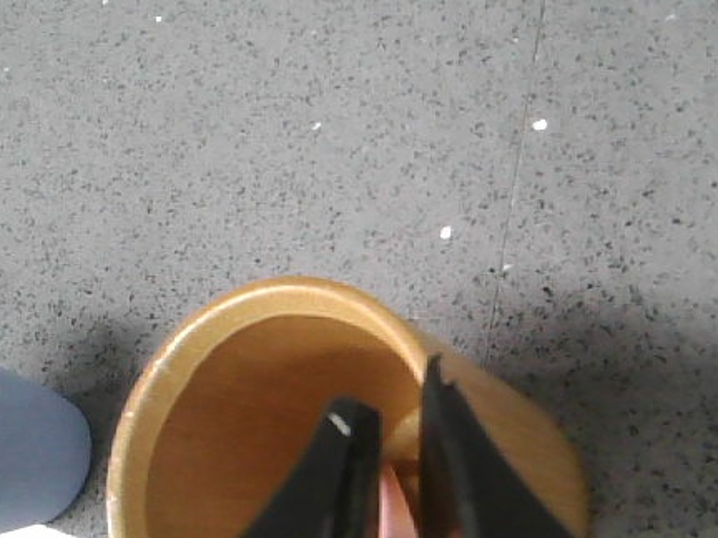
the spot at 19,14 vs the spot at 685,533 farther: spot at 19,14
the spot at 336,231 depth (millimetres): 339
relative depth the spot at 577,314 wrt the spot at 344,412 (millimetres): 178
the spot at 614,472 camera depth (millimetres): 265
